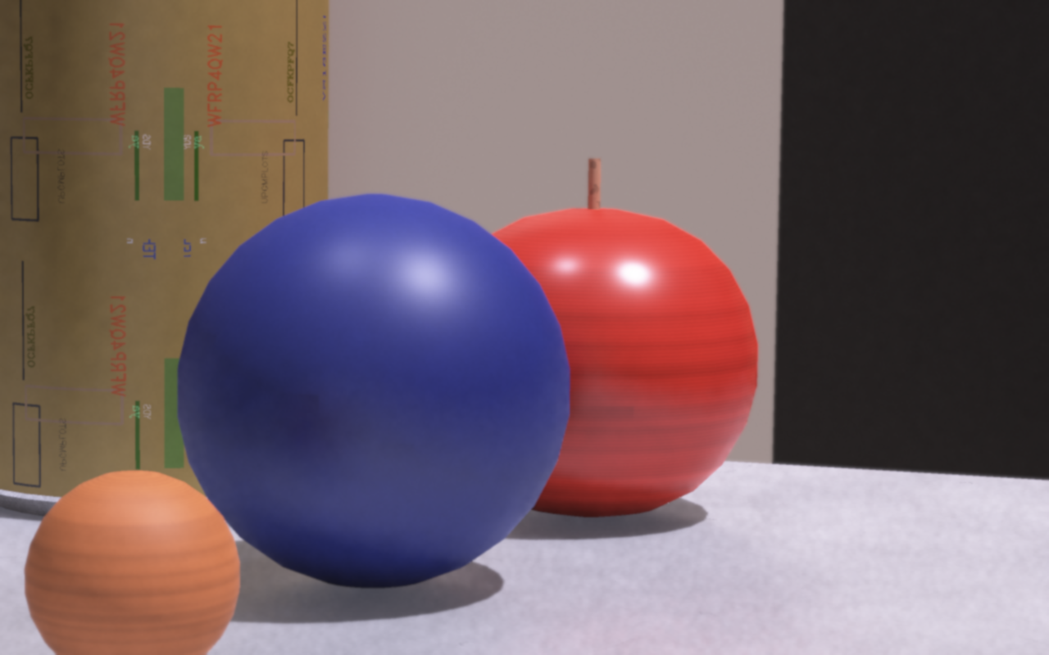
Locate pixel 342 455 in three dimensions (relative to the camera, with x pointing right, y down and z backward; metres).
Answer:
(-0.028, 0.020, -0.357)

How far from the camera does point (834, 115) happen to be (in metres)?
5.642

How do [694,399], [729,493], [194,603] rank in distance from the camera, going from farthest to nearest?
[729,493] > [694,399] > [194,603]

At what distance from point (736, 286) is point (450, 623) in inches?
4.66

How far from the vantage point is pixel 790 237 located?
5831mm

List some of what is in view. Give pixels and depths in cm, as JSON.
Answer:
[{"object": "ball", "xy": [373, 390], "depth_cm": 35.5}]

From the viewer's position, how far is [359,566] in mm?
370

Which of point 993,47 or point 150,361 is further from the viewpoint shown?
point 993,47

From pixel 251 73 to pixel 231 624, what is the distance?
12.7 cm

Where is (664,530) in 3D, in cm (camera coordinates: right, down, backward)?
(2.7, 4.0, -44.5)

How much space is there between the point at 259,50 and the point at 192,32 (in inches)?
0.58

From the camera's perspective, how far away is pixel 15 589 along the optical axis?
38.4cm

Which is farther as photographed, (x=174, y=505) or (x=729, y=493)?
(x=729, y=493)

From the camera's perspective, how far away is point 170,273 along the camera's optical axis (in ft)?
1.440

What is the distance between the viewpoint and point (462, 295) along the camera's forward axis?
0.363m

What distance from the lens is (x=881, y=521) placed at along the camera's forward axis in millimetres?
457

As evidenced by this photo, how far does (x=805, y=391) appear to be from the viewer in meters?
5.795

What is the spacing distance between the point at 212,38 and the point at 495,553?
11.3cm
